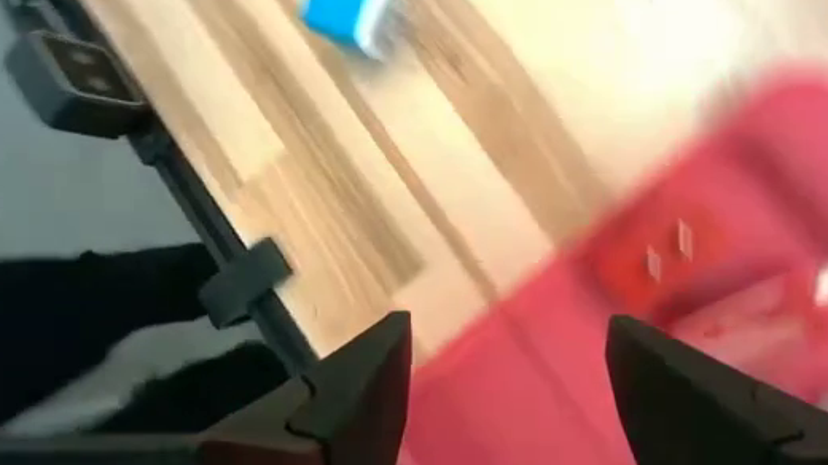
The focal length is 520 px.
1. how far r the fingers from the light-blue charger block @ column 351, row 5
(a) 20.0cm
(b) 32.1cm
a
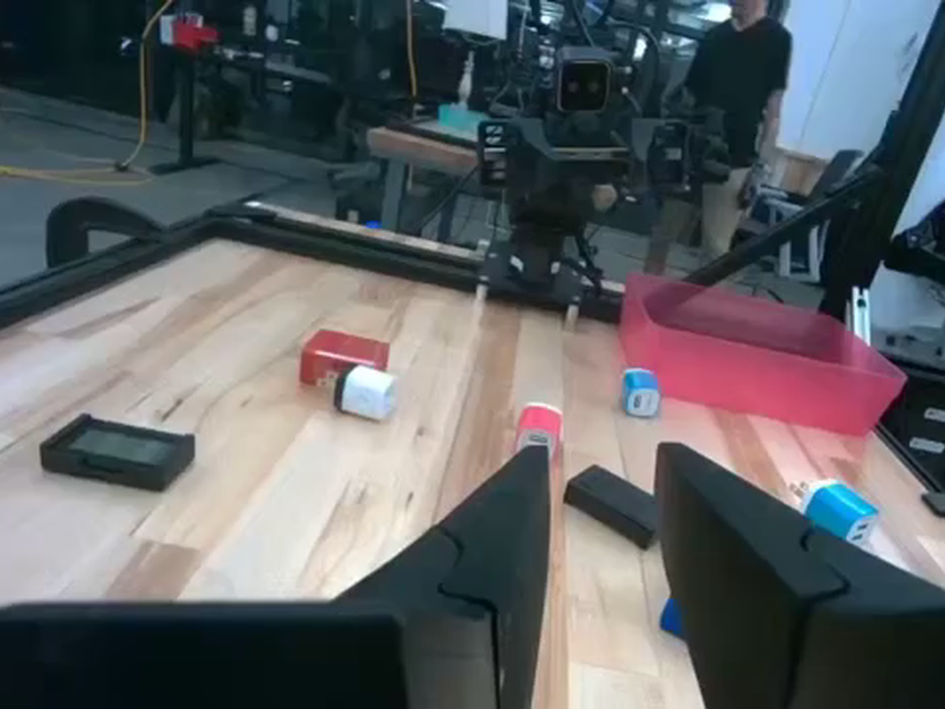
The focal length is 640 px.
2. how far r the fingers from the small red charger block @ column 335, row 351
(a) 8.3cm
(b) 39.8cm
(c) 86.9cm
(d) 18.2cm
b
